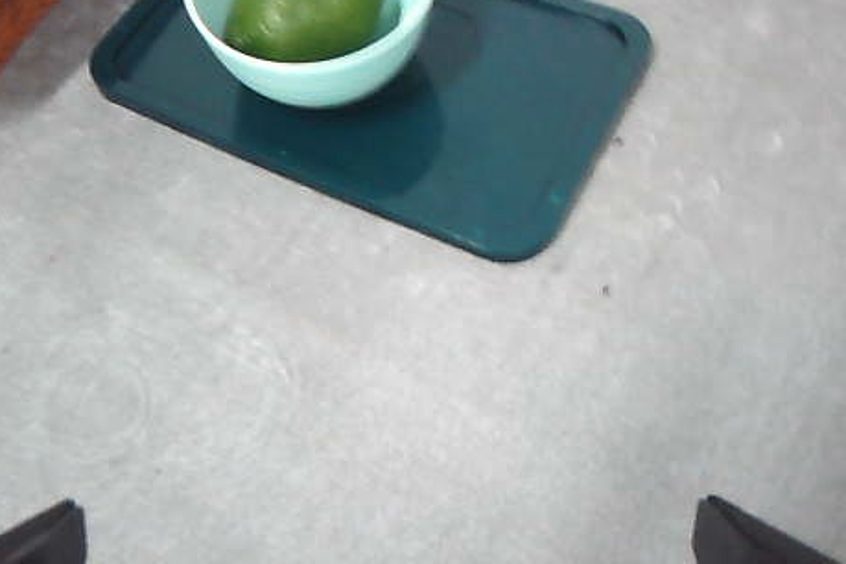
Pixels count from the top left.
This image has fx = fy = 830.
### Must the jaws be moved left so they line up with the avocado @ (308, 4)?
yep

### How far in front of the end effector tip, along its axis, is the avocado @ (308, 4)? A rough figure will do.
Roughly 0.31 meters ahead of the tips.

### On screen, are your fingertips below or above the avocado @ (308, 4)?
In the frame, the fingertips are below the avocado @ (308, 4).

